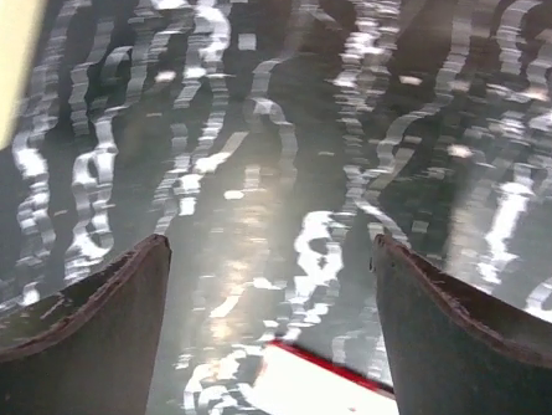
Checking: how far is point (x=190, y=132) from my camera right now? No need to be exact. around 0.31 m
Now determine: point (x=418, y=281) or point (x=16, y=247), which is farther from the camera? point (x=16, y=247)
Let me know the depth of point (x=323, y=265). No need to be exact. around 0.29 m
